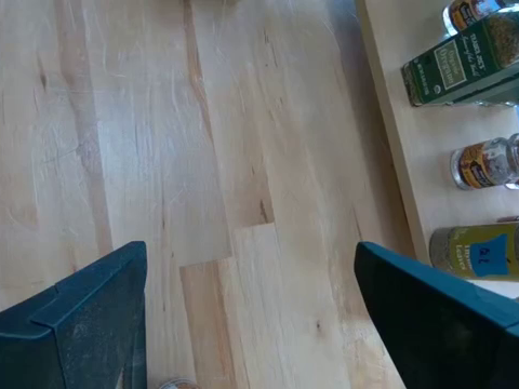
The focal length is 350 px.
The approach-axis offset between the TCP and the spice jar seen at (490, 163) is 0.192m.
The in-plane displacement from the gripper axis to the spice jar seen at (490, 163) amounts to 0.221m right and 0.023m down.
